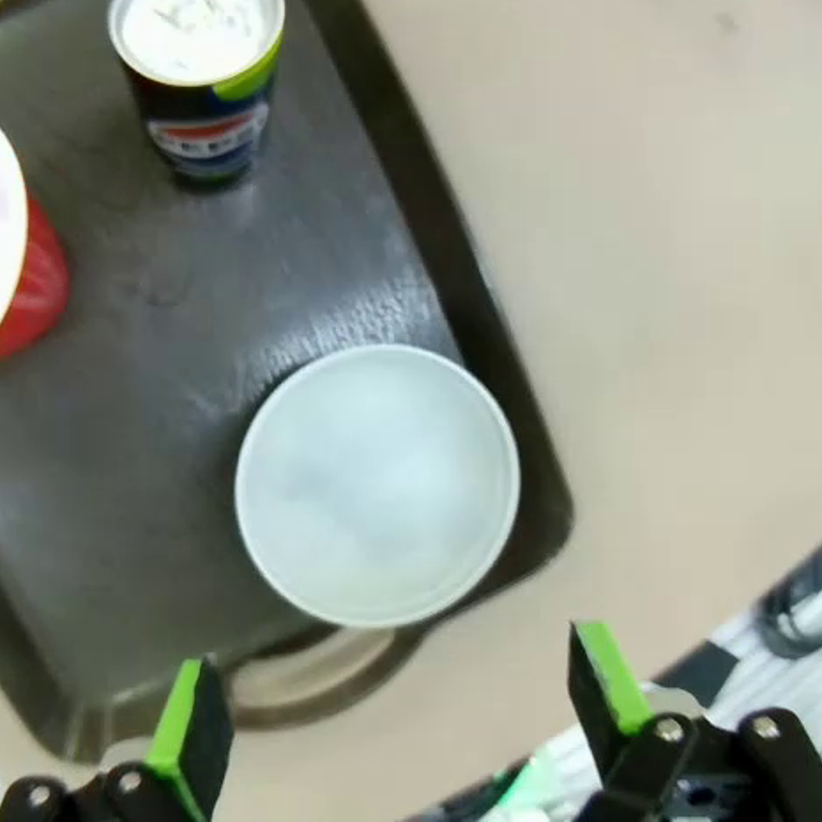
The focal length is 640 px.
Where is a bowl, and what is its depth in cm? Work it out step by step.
Location: (379, 487)
Edges: (376, 345), (376, 628)
Apparent size = 628 − 345 = 283 px
Physical size ≈ 12.2 cm
Depth = focal length × physical size / apparent size = 640 × 12.2 / 283 = 27.6 cm
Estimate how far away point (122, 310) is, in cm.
28.1
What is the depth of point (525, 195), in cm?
31.3
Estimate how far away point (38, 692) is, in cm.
27.5
